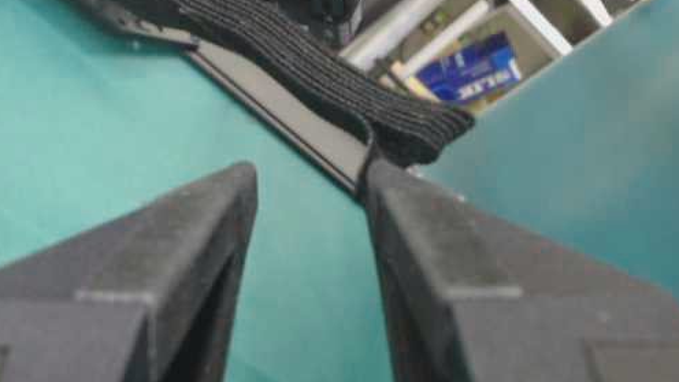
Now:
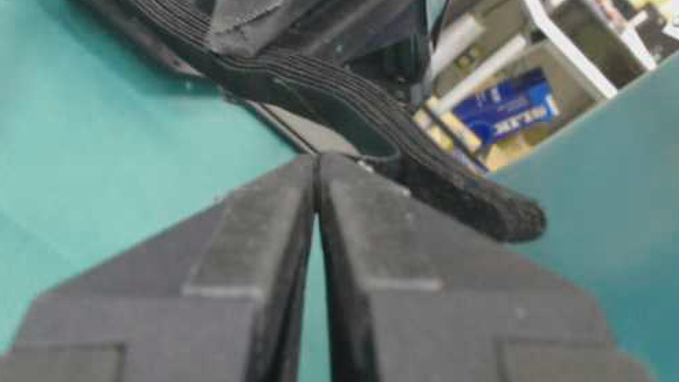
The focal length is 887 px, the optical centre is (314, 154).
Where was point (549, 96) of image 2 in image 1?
[512, 60]
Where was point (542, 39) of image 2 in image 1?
[505, 3]
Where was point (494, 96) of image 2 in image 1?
[459, 61]
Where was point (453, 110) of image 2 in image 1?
[417, 74]
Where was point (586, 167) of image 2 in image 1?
[538, 125]
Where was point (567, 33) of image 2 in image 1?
out of view
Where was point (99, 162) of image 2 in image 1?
[42, 120]
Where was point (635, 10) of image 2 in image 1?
out of view
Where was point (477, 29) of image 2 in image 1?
out of view
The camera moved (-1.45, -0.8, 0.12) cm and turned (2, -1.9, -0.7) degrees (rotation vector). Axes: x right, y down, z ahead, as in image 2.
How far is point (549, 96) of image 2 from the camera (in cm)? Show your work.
Match in image 1: (512, 60)
Lens distortion: small
Without the rotation = (512, 60) rotated by (-2, 1.9, 0.7) degrees = (543, 93)
Disparity in x = 543 - 549 = -6 px, too small to triangulate
Estimated depth ≈ 271.1 cm
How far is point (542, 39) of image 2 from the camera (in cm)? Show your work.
Match in image 1: (505, 3)
Lens distortion: small
Without the rotation = (505, 3) rotated by (-2, 1.9, 0.7) degrees = (537, 36)
Disparity in x = 537 - 542 = -5 px, too small to triangulate
Estimated depth ≈ 242.5 cm
